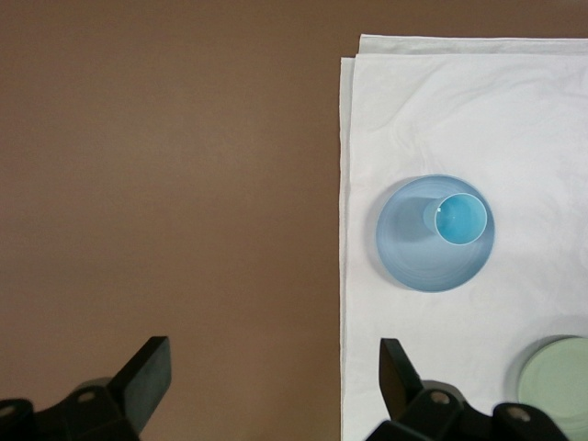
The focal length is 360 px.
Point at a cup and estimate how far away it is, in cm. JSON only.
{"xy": [459, 219], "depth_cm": 57.1}
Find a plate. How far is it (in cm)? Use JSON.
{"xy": [409, 249], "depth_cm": 60.6}
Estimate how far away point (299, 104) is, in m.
0.590
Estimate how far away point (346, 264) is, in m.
0.620
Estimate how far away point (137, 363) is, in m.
0.125
